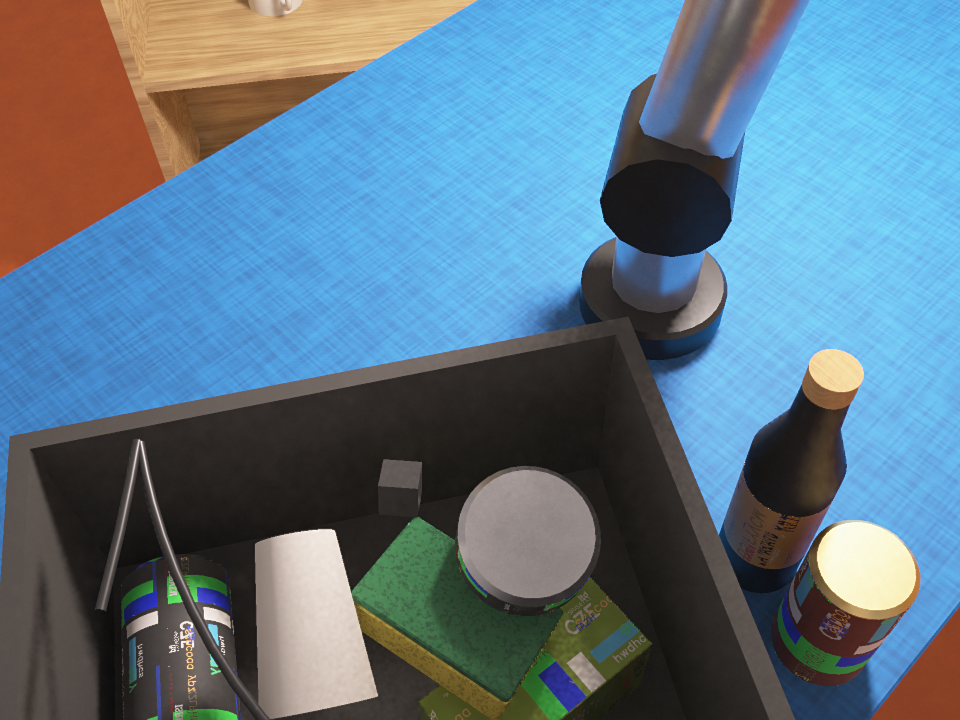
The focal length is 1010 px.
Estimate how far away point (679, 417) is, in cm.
83.0
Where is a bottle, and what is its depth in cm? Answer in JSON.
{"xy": [791, 477], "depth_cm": 62.0}
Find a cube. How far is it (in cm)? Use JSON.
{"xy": [400, 488], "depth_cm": 62.6}
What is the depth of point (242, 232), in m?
0.968
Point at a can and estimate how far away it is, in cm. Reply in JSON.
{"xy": [844, 601], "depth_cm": 60.3}
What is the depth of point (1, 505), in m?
0.794
